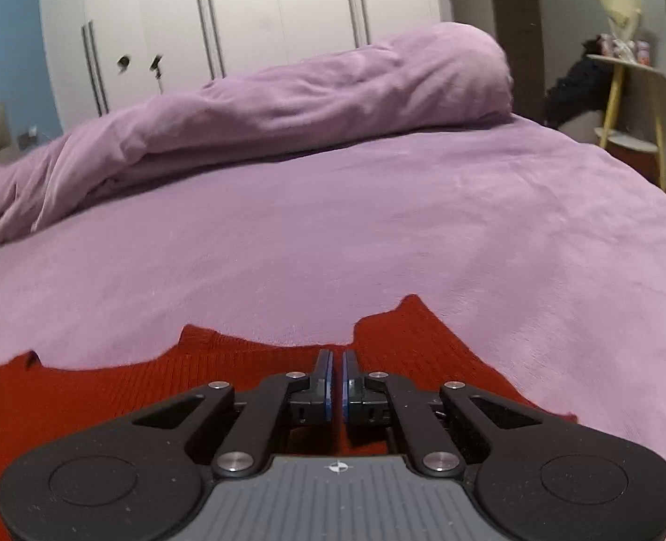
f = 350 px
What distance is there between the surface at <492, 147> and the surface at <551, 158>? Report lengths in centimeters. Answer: About 8.9 cm
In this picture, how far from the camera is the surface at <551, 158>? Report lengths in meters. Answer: About 0.375 m
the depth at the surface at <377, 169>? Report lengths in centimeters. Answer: About 41.2 cm
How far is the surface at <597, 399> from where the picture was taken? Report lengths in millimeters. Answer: About 122 mm
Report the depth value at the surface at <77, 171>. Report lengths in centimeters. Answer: About 53.9 cm
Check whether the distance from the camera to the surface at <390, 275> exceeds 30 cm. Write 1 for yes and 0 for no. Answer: 0
